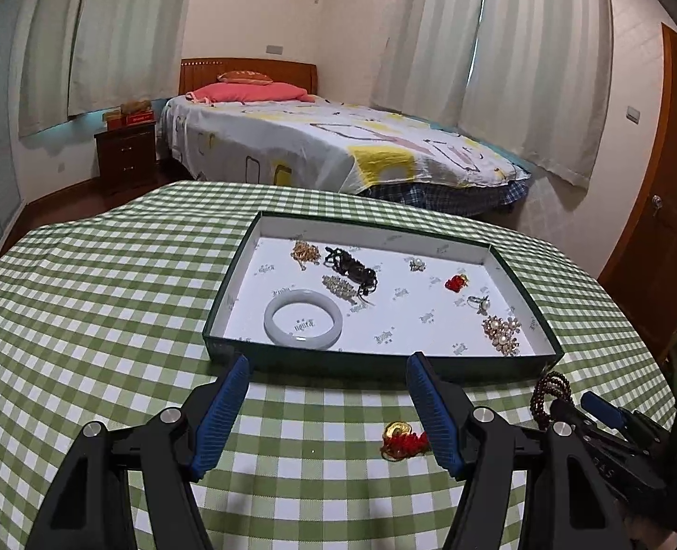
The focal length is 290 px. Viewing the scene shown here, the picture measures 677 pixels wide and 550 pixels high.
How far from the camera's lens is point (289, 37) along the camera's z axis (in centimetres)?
206.2

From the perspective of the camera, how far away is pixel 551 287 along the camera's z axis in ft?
1.300

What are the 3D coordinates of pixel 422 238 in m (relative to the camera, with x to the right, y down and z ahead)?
(0.113, -0.050, 0.380)

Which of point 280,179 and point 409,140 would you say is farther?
point 409,140

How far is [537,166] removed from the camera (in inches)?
53.79

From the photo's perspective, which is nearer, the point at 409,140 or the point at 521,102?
the point at 409,140

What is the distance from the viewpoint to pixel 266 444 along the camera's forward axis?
16.2 cm

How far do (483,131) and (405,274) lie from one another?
5.530 feet

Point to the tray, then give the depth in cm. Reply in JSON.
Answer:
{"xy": [376, 365], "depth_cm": 20.2}

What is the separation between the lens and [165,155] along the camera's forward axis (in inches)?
74.71

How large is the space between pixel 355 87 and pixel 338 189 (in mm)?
2187

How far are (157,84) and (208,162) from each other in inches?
49.87

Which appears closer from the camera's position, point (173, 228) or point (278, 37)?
point (173, 228)

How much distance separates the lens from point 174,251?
31.6 centimetres

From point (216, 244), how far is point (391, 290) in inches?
8.66

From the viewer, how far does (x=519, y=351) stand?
0.263 m

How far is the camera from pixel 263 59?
202.9 cm

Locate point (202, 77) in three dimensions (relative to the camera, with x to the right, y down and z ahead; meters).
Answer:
(-1.081, -1.621, 1.763)
